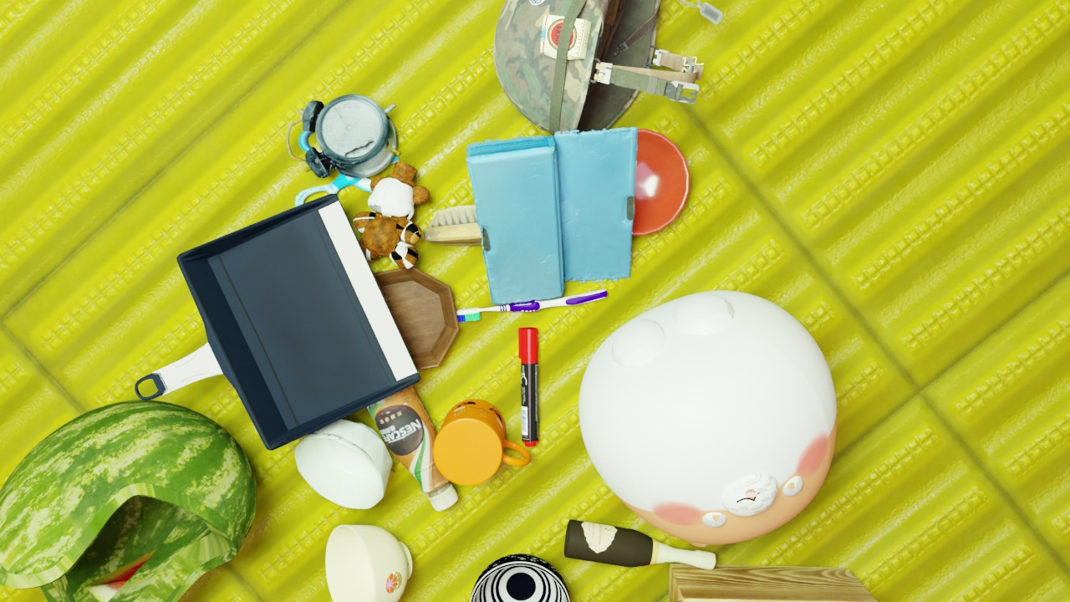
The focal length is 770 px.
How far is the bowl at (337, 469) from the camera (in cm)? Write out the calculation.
Edges: (295, 464), (392, 464)
True size ≈ 11.5 cm
Size in the image = 392 − 295 = 97 px
Depth = focal length × true size ÷ size in the image = 770 × 11.5 ÷ 97 = 91.3 cm
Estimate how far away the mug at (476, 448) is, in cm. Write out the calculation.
Edges: (448, 412), (495, 474)
True size ≈ 9.1 cm
Size in the image = √((495 − 448)² + (474 − 412)²) = 78 px
Depth = focal length × true size ÷ size in the image = 770 × 9.1 ÷ 78 = 89.8 cm
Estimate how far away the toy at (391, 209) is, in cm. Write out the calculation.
Edges: (399, 161), (381, 258)
True size ≈ 11.3 cm
Size in the image = √((399 − 381)² + (258 − 161)²) = 99 px
Depth = focal length × true size ÷ size in the image = 770 × 11.3 ÷ 99 = 87.9 cm
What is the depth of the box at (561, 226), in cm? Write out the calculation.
Edges: (548, 136), (548, 299)
True size ≈ 17.7 cm
Size in the image = 299 − 136 = 163 px
Depth = focal length × true size ÷ size in the image = 770 × 17.7 ÷ 163 = 83.6 cm
